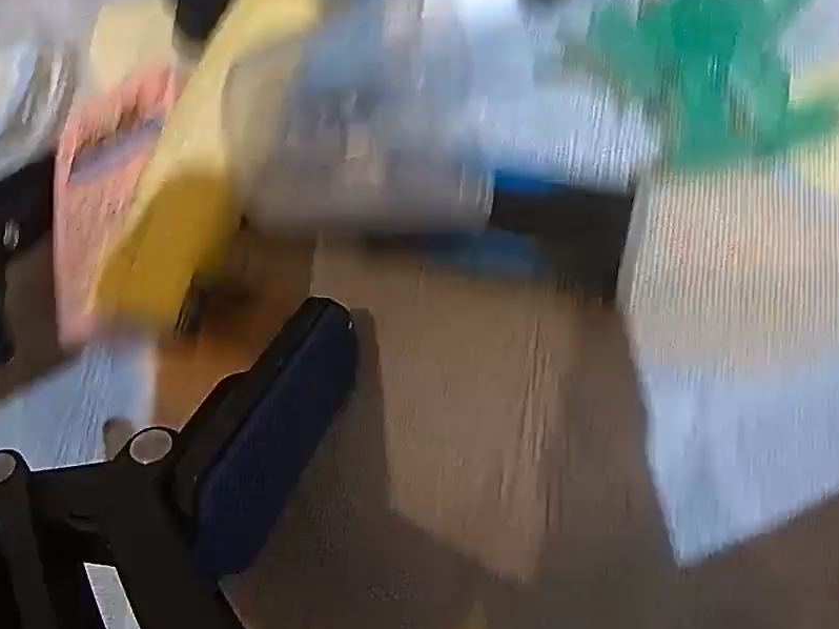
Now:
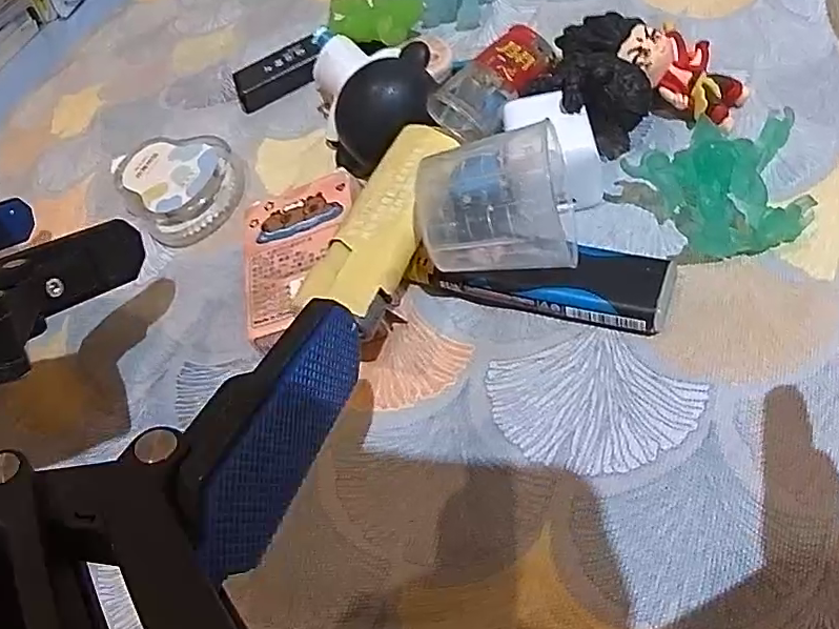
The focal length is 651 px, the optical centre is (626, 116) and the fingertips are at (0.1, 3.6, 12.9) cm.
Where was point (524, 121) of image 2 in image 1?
out of view
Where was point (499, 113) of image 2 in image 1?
out of view
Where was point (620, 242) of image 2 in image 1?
[559, 159]
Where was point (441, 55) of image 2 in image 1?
out of view
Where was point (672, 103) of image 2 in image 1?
out of view
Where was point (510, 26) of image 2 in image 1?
out of view
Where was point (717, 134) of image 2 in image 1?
out of view
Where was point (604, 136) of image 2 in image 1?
out of view
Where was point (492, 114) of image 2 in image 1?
out of view
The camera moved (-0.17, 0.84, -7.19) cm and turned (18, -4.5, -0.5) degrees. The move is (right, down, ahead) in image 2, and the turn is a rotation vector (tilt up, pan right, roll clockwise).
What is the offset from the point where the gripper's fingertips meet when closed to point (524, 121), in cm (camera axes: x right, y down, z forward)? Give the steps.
In image 1: out of view, so can't triangulate
Estimated depth: about 20.1 cm
Right of the camera = (x - centre x) * depth / focal length = (524 - 626) * 20.1 / 651 = -3.1 cm
Down from the camera = (y - centre y) * depth / focal length = (121 - 116) * 20.1 / 651 = 0.2 cm
From the fingertips = (right, down, depth) - fingertips = (-3.1, 0.2, 20.1) - (0.1, 3.6, 12.9) = (-3.2, -3.4, 7.2) cm
If I closed now, would that point be between the fingertips? no
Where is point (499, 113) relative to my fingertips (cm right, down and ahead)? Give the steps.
In image 1: out of view, so can't triangulate
Estimated depth: about 21.0 cm
Right of the camera = (x - centre x) * depth / focal length = (499 - 626) * 21.0 / 651 = -4.1 cm
Down from the camera = (y - centre y) * depth / focal length = (113 - 116) * 21.0 / 651 = -0.1 cm
From the fingertips = (right, down, depth) - fingertips = (-4.1, -0.1, 21.0) - (0.1, 3.6, 12.9) = (-4.2, -3.7, 8.1) cm
If I closed now, would that point be between the fingertips? no
